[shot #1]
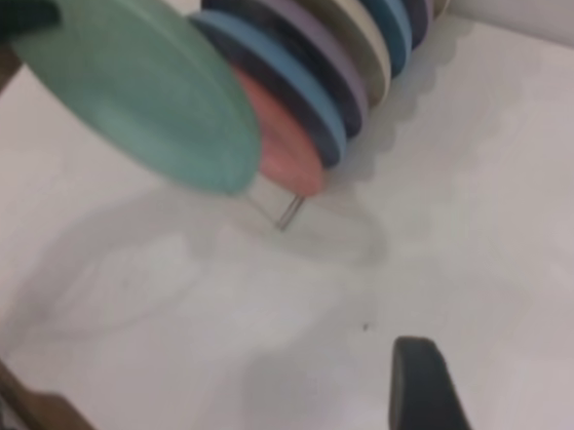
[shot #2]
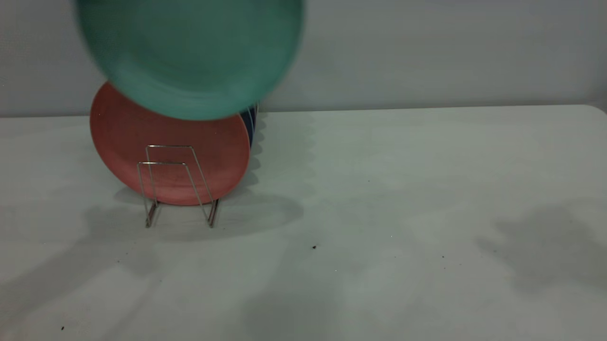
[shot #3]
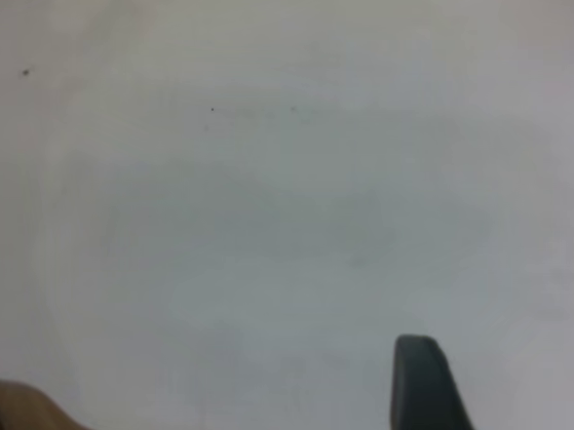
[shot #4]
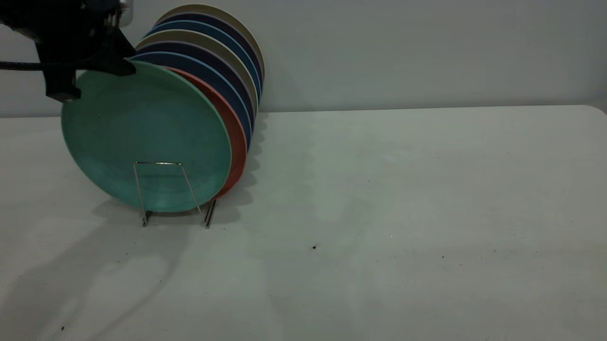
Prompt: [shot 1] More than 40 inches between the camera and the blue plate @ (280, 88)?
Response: no

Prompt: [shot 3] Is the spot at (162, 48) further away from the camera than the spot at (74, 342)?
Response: yes

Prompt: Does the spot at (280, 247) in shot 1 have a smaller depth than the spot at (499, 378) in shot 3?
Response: no

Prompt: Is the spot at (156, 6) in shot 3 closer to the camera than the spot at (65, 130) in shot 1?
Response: yes

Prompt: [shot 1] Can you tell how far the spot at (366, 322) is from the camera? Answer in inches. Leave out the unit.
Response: 22.8

